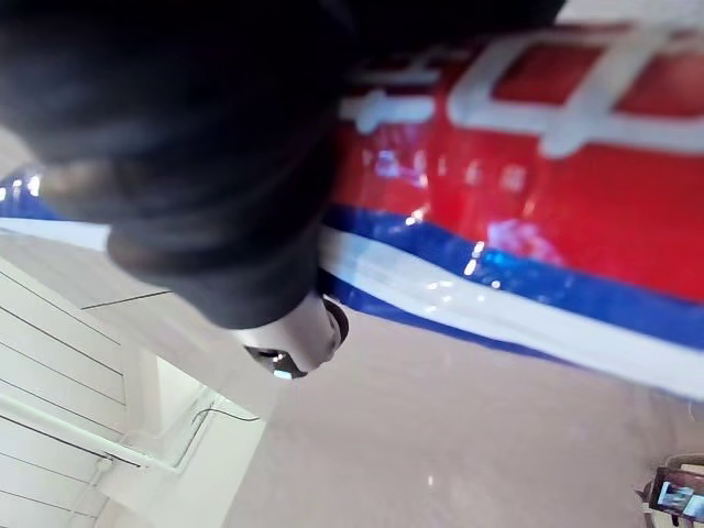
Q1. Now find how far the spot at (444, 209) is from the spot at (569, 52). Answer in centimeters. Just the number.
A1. 2.9

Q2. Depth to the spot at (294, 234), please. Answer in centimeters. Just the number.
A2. 6.9

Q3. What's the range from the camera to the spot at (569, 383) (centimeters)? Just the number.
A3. 66.5

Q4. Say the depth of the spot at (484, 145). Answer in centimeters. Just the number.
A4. 5.5

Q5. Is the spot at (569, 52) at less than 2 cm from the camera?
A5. no

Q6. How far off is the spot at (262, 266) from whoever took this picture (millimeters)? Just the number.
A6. 69

